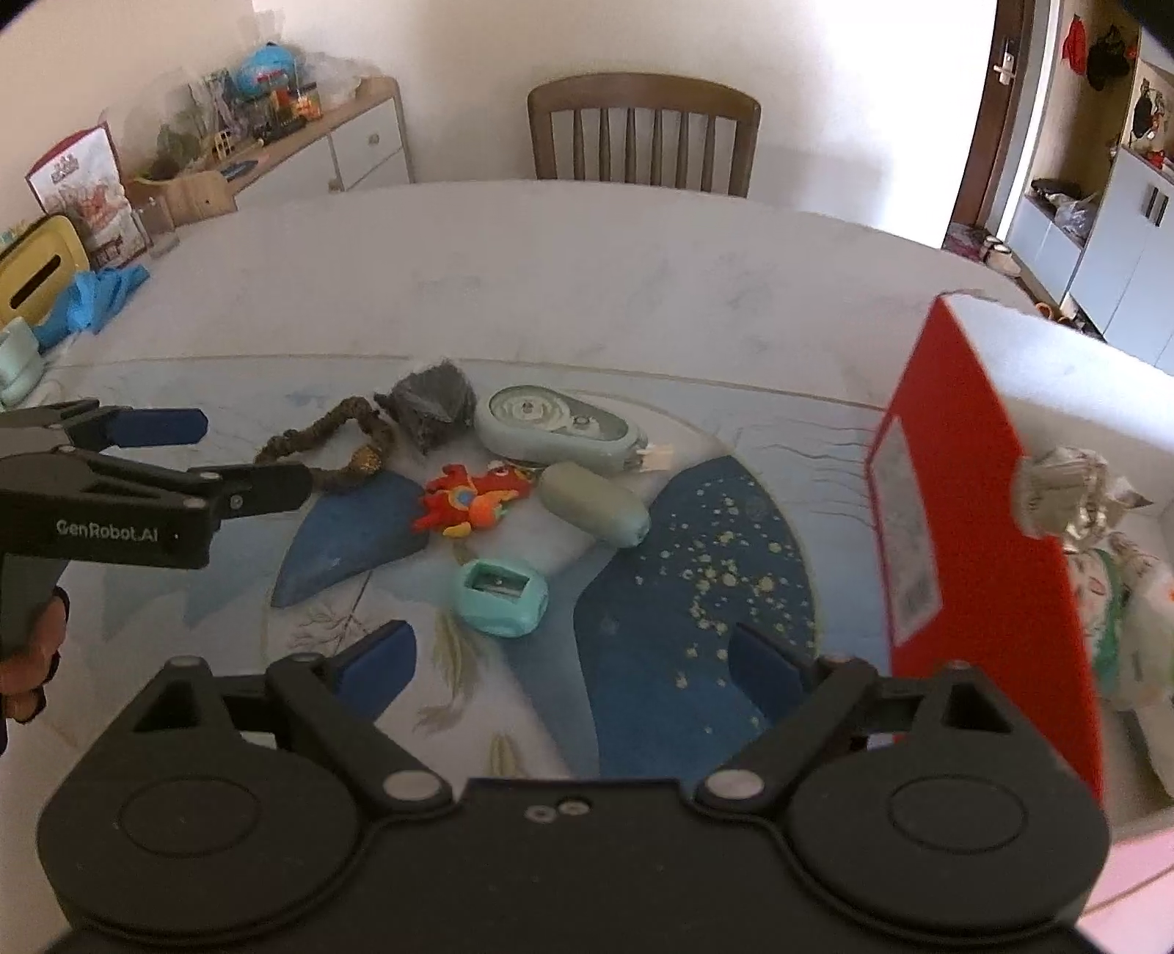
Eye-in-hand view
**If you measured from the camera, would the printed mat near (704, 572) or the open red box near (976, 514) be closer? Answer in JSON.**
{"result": "open red box"}

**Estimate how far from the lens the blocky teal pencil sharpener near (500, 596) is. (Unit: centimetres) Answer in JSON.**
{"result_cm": 21}

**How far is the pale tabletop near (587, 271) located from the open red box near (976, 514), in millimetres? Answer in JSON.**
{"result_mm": 313}

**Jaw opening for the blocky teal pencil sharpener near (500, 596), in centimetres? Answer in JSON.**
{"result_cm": 4}

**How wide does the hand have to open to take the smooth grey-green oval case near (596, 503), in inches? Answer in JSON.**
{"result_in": 1}

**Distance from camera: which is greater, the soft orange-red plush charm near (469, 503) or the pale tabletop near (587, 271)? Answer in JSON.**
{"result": "pale tabletop"}

